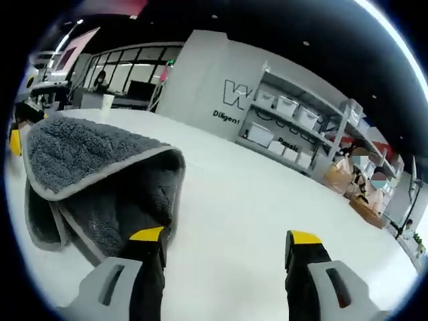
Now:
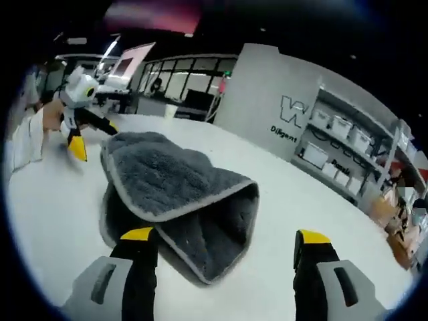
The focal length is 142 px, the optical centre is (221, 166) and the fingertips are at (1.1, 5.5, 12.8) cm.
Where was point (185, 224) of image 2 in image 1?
[94, 205]
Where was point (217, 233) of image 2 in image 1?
[137, 215]
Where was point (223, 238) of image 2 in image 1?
[144, 221]
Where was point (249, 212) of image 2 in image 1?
[170, 186]
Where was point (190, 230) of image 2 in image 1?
[99, 211]
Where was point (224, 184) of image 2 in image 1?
[133, 148]
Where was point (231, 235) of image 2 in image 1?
[155, 218]
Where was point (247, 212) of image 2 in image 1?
[167, 185]
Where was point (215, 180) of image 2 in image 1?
[120, 144]
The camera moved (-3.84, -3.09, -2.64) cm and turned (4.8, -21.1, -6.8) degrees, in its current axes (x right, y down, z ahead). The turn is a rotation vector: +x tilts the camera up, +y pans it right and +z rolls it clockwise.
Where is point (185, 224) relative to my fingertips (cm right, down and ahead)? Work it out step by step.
Match in image 1: (94, 205)
Lens distortion: large, but it has little effect on this depth
Without the rotation = (94, 205) rotated by (-4.8, 21.1, 6.8) degrees = (162, 199)
Shift in y = 199 - 224 = -25 px
Pixels from centre = 199 - 166 = 33 px
Depth = (focal length * move down - pixels from centre * move ahead) / shift = (142 * (-3.09) - 33 * (-2.64)) / (-25) = (-438.78 - (-87.12)) / (-25) = -351.66 / (-25) = 14.1 cm
Right of the camera ~ -3.9 cm
Down from the camera ~ 6.3 cm
From the fingertips = (right, down, depth) - fingertips = (-3.9, 6.3, 14.1) - (1.1, 5.5, 12.8) = (-5.0, 0.8, 1.3) cm
Is that point where the fingertips would close? no
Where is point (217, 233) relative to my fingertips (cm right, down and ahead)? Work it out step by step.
Match in image 1: (137, 215)
Lens distortion: too large to triangulate
Depth ~ 17.2 cm
Right of the camera ~ -0.6 cm
Down from the camera ~ 8.7 cm
From the fingertips = (right, down, depth) - fingertips = (-0.6, 8.7, 17.2) - (1.1, 5.5, 12.8) = (-1.7, 3.2, 4.4) cm
Is that point where the fingertips would close? no
